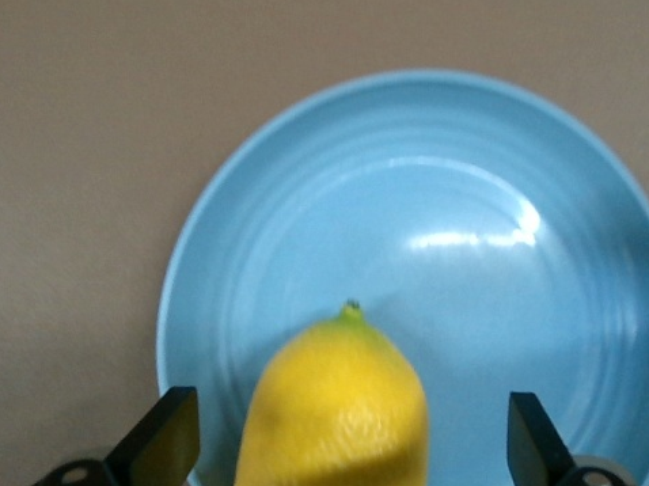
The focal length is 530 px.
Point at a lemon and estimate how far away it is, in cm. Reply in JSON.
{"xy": [336, 429], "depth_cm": 14.6}
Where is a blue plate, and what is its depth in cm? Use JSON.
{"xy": [492, 226], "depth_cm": 21.9}
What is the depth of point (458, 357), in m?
0.21
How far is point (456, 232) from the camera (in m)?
0.22
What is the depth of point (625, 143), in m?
0.24
